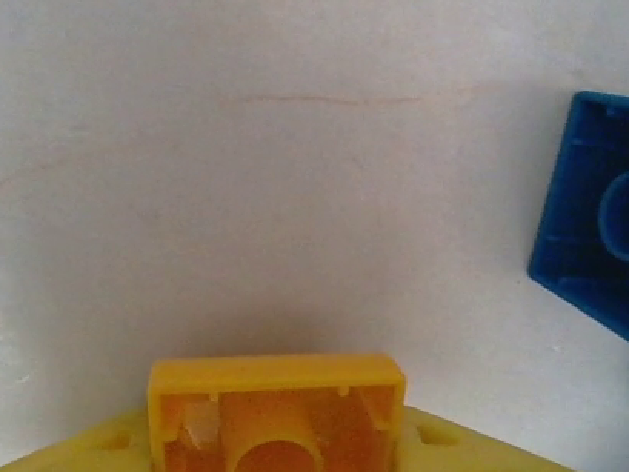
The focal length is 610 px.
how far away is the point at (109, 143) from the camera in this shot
8.2 centimetres
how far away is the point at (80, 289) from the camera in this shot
8.7 centimetres
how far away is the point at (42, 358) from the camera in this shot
8.9 centimetres
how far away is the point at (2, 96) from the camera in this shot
7.6 centimetres
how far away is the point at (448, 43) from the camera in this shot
8.9 centimetres
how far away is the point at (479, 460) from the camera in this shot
7.6 centimetres
